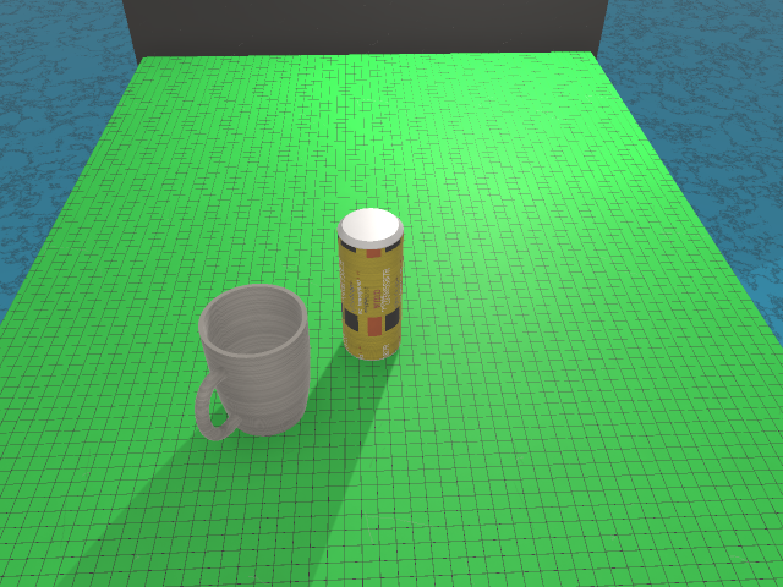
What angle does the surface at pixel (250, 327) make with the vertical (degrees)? 2
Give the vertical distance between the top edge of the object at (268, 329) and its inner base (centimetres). 9.8
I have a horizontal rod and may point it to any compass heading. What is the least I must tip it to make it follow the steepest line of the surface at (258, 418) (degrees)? 83
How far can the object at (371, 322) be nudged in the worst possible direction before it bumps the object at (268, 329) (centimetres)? 4.7
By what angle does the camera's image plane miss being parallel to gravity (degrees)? 41
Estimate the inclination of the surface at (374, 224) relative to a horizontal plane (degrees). 0
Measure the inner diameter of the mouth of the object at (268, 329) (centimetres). 7.3
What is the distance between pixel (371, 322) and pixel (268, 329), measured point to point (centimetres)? 8.6
